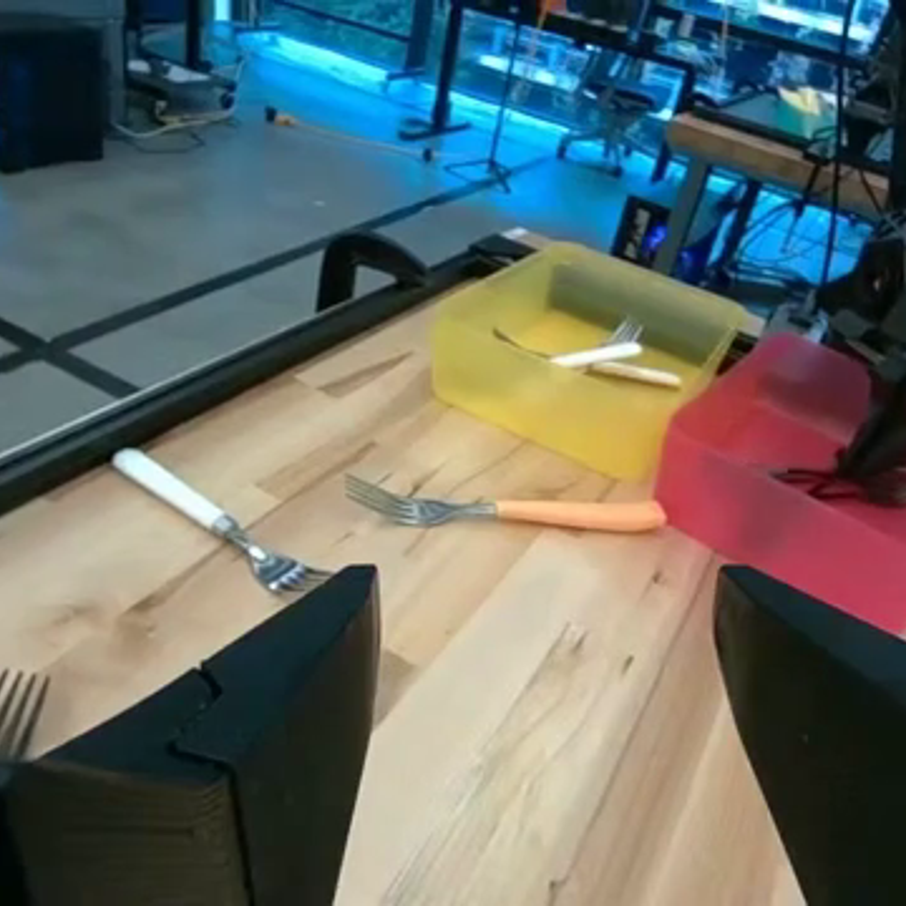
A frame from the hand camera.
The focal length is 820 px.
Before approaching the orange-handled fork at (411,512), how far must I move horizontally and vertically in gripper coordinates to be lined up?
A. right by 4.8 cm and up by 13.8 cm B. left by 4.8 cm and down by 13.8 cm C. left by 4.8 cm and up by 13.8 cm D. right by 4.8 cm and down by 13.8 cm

B.

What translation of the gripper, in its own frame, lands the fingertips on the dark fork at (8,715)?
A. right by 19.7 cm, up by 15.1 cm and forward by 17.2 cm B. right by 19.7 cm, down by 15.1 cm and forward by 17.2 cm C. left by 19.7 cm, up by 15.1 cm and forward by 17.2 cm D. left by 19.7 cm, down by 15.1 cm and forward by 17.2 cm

D.

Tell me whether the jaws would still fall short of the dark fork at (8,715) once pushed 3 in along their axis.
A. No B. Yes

B.

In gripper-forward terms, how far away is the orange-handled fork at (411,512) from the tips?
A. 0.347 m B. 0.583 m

A.

